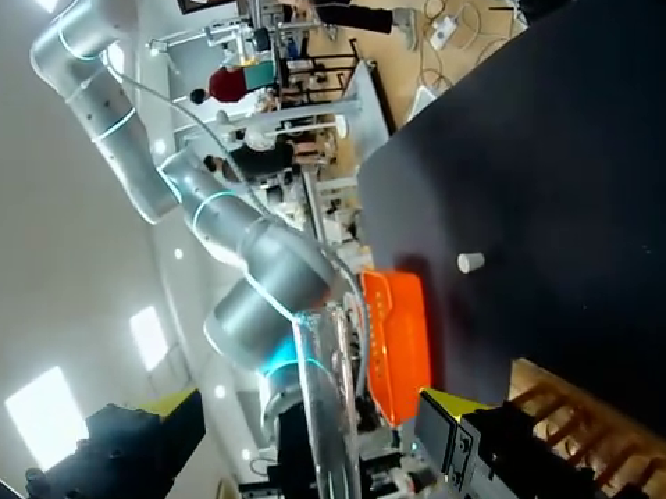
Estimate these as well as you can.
| distant one of pixel column 458, row 232, pixel column 213, row 394 | pixel column 213, row 394 |
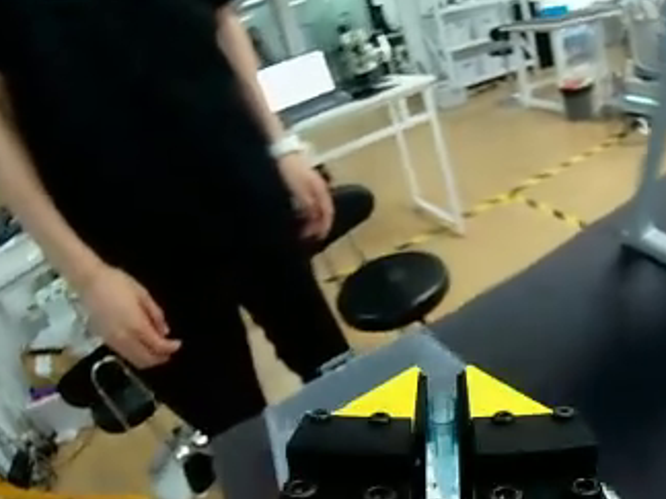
| distant one of pixel column 525, row 27, pixel column 371, row 274 | pixel column 525, row 27 |
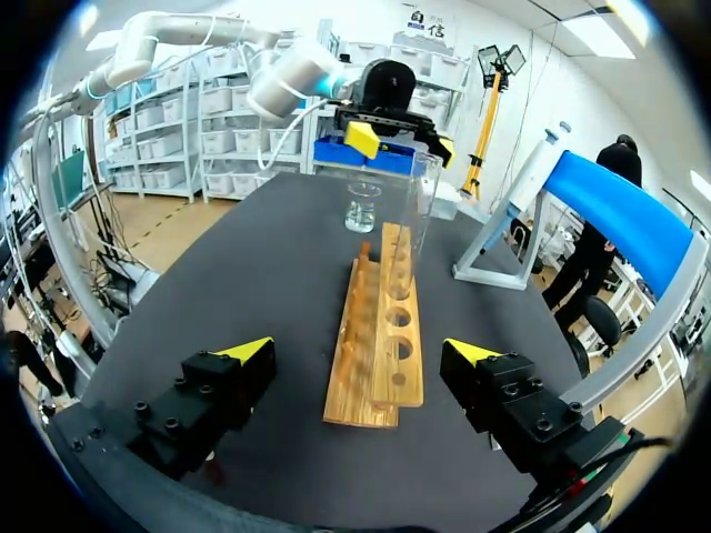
| distant one of pixel column 369, row 122, pixel column 417, row 74 | pixel column 417, row 74 |
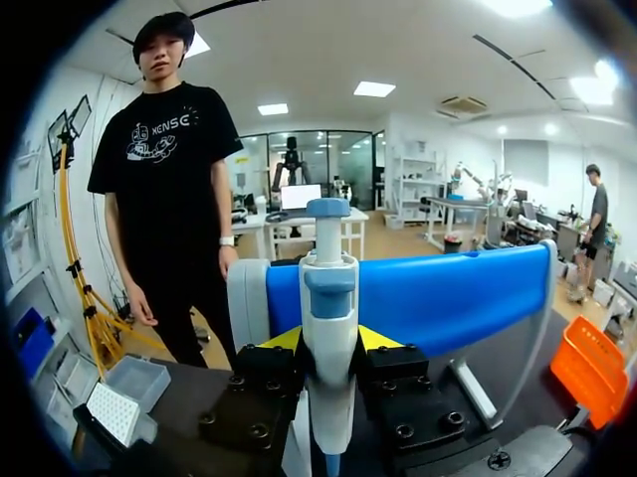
| distant one of pixel column 287, row 388, pixel column 236, row 115 | pixel column 236, row 115 |
